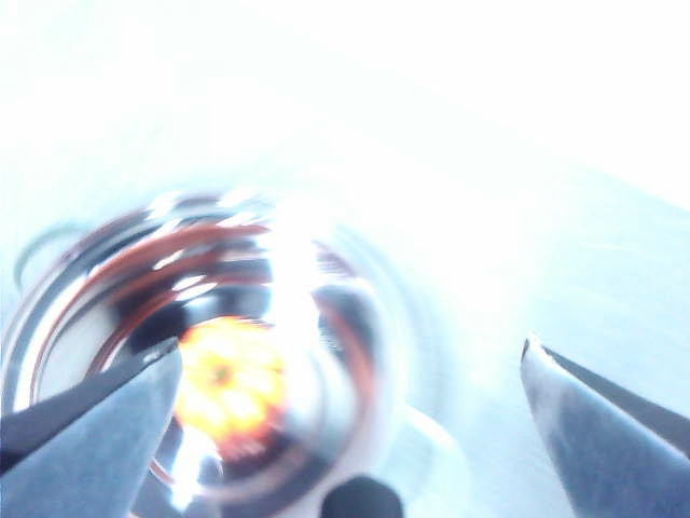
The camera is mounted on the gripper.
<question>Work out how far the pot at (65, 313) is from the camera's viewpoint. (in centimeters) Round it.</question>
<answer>Roughly 30 centimeters from the viewpoint.</answer>
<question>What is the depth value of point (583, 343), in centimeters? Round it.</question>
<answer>The depth is 46 centimeters.</answer>
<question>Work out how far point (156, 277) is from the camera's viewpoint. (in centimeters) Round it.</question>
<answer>Close to 34 centimeters.</answer>
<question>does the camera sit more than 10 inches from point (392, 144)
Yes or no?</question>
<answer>yes</answer>
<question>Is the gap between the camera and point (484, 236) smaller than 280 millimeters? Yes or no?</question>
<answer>no</answer>
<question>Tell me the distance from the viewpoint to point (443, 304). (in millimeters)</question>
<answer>I'd estimate 463 millimeters.</answer>
